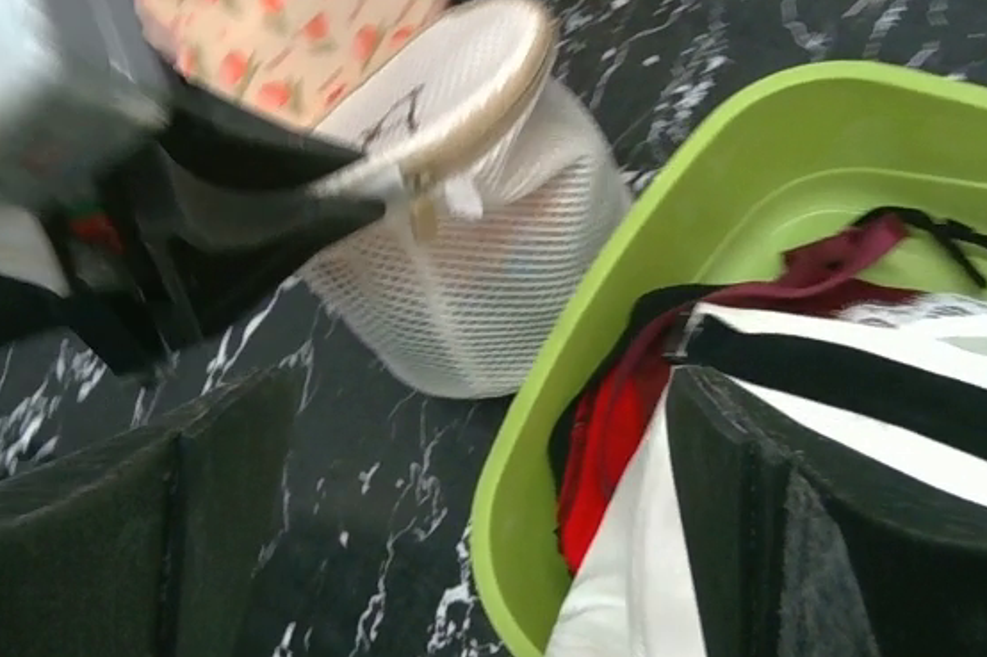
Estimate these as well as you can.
For alignment with the green bin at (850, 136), is a left correction of the hand required? Yes or no?
no
For alignment with the dark red cloth at (599, 433), is a left correction of the hand required? Yes or no?
no
Along the gripper's pointing direction, would the dark red cloth at (599, 433) lie beyond a 4 centimetres advance? Yes or no?
yes
depth from camera for the green bin
I need it in cm. Leave out the unit.
33.9
